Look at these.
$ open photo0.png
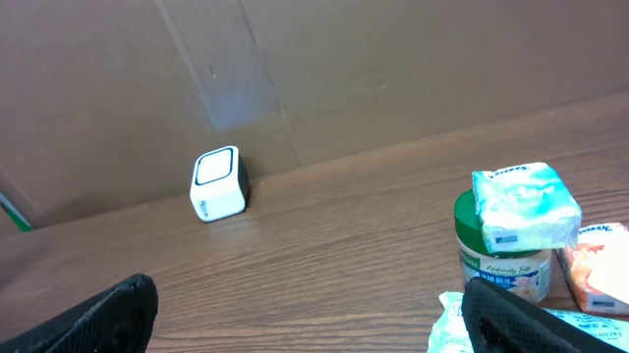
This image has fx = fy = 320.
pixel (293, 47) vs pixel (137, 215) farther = pixel (137, 215)
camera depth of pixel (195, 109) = 634 mm
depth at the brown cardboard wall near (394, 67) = 542 mm
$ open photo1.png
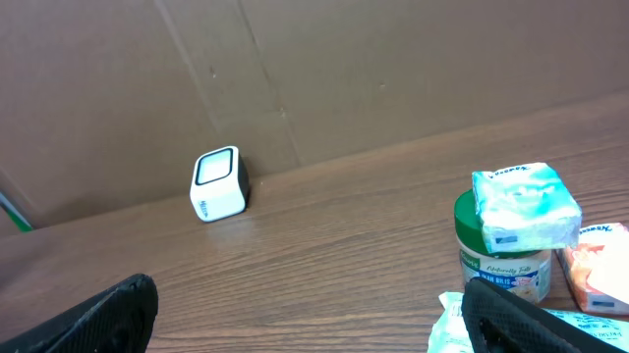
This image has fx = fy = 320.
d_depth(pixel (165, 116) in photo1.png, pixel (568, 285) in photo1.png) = 397 mm
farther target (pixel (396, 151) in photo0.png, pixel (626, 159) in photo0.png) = pixel (396, 151) in photo0.png
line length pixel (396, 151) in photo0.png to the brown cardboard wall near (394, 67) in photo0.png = 144 mm
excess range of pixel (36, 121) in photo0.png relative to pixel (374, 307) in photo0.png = 412 mm
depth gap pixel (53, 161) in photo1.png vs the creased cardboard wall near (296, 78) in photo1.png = 188 mm
